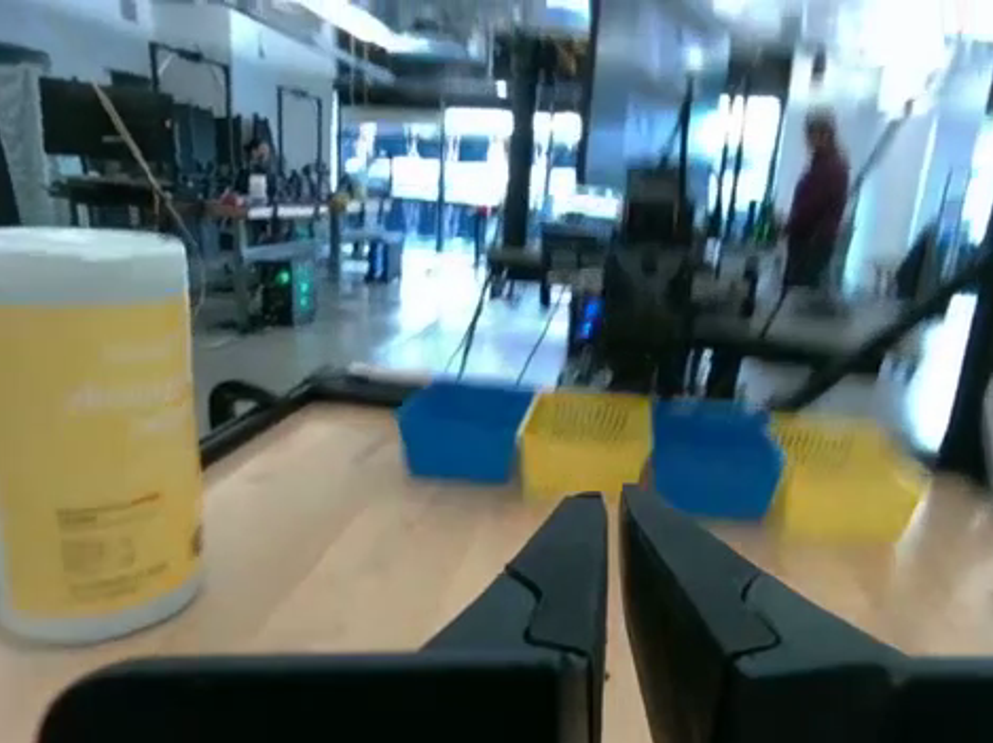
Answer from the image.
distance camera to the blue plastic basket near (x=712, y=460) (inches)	21.6
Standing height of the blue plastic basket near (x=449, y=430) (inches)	2.2
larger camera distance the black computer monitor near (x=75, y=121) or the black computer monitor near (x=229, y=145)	black computer monitor near (x=229, y=145)
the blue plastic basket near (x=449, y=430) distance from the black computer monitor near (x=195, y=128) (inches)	202.2
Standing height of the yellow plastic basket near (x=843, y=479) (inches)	2.3
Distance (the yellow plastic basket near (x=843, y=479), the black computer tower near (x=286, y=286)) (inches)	197.0
